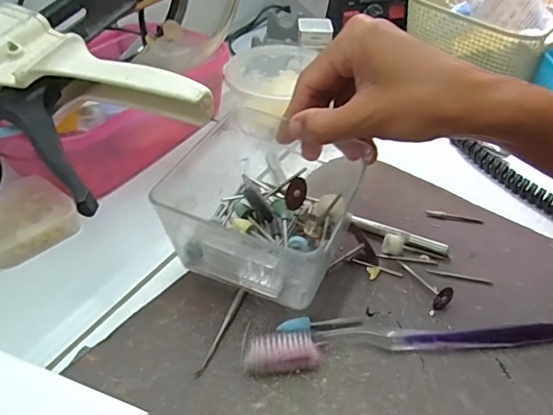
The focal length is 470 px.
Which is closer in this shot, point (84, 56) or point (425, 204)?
point (84, 56)

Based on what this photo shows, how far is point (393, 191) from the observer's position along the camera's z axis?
37.3cm

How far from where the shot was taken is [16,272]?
0.34 m

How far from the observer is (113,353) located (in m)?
0.28

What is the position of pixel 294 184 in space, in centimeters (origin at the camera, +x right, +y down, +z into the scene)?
(1.4, -1.6, 31.6)

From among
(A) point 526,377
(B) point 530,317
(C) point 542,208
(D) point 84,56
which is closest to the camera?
(A) point 526,377

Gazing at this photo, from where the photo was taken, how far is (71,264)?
34.3cm

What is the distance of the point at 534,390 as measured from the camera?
250 mm

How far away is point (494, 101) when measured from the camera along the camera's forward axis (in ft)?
0.80

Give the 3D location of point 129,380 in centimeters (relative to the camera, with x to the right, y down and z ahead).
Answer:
(-7.4, 9.0, 26.6)

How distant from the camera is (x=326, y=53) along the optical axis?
27.4cm

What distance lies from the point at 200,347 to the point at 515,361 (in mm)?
182

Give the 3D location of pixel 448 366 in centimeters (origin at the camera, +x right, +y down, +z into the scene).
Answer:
(9.9, 9.1, 26.3)

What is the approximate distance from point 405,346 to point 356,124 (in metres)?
0.13

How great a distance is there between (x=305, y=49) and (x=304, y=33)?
1.5 cm

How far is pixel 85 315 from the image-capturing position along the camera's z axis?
0.32 meters

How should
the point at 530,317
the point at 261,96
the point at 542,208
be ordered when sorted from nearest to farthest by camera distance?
the point at 530,317, the point at 542,208, the point at 261,96

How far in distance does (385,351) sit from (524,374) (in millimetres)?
81

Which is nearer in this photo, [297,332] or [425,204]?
[297,332]

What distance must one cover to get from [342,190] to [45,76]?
0.21 m

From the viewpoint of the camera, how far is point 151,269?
330mm

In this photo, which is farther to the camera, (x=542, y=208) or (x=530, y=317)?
(x=542, y=208)

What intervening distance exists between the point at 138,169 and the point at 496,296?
0.28m
